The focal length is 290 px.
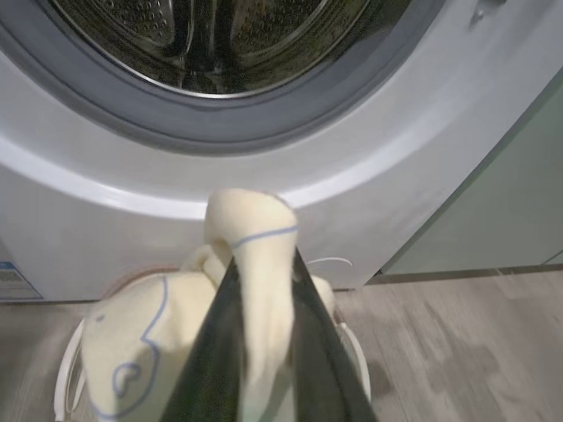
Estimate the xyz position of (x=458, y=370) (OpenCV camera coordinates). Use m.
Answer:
(0.321, 0.290, 0.531)

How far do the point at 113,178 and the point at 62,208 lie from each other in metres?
0.060

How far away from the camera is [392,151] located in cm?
30.3

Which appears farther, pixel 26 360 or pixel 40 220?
pixel 26 360

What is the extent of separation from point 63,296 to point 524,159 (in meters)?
0.650

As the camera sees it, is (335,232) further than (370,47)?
Yes

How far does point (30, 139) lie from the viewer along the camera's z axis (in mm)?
233

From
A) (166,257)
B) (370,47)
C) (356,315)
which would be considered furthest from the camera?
(356,315)

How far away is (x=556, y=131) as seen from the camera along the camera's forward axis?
1.022ft

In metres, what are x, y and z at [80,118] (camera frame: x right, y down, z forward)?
(-0.170, -0.078, 0.230)

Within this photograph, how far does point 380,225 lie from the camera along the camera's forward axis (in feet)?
1.297

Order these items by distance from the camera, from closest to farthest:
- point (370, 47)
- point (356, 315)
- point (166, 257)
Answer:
point (370, 47) → point (166, 257) → point (356, 315)

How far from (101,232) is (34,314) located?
0.289 m

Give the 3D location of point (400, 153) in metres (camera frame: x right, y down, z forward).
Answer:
(0.122, -0.059, 0.301)

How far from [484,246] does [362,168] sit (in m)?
0.339

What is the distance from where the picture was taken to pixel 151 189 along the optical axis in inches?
11.93

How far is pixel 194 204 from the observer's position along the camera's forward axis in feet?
1.075

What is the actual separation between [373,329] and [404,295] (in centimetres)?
12.1

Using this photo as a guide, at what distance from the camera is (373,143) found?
302 millimetres

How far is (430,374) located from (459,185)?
14.10 inches

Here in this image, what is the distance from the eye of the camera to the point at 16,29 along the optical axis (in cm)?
18.4

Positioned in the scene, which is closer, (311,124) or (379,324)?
(311,124)

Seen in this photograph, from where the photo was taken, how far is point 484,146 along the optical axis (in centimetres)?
31.1
